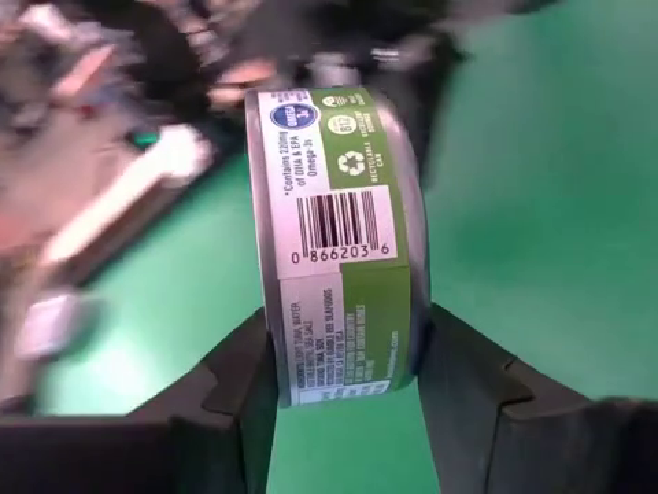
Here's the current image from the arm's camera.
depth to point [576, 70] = 0.31 meters.
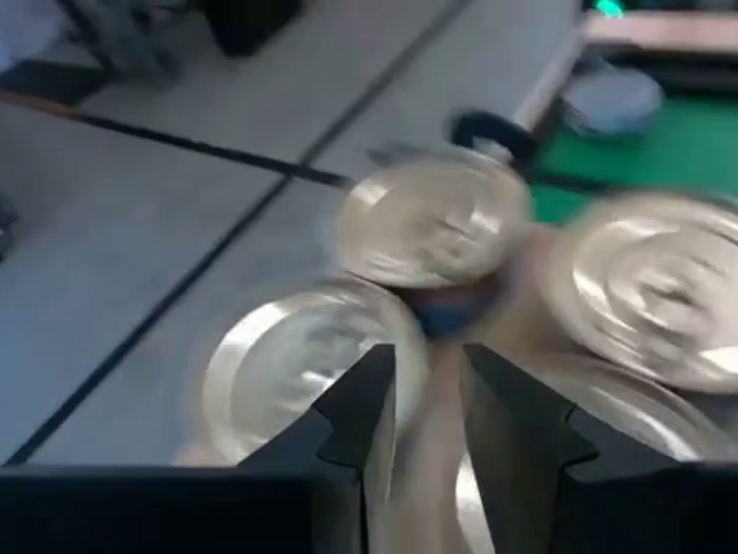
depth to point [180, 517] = 0.04 meters.
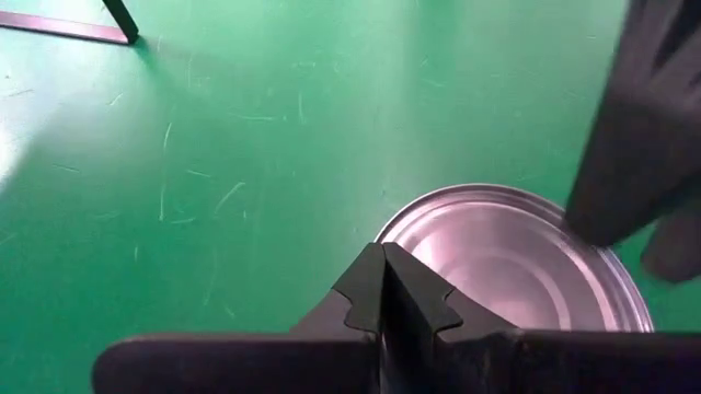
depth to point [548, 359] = 0.04 meters.
